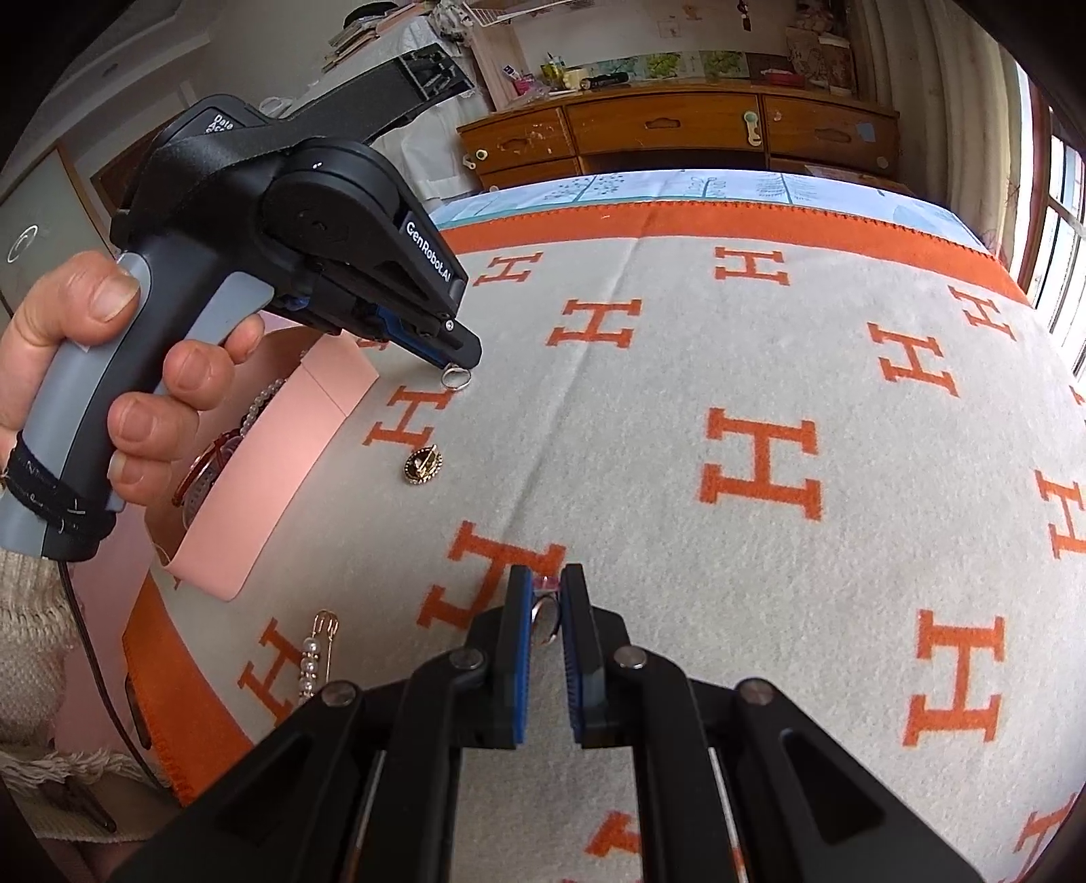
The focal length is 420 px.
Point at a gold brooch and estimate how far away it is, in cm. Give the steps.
Pixel: (423, 466)
Edge pixels: (406, 481), (437, 450)
Size in the image = √((437 − 406)² + (481 − 450)²) = 44 px
Physical size ≈ 2.0 cm
Distance = focal length × physical size / size in the image = 420 × 2.0 / 44 = 19.1 cm
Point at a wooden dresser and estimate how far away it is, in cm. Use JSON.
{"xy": [679, 130], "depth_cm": 70.3}
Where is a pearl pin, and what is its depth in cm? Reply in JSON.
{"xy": [314, 656], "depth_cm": 14.1}
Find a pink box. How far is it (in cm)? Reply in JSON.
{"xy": [271, 476], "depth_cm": 19.4}
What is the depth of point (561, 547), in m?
0.14
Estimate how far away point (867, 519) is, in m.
0.11
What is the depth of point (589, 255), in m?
0.26
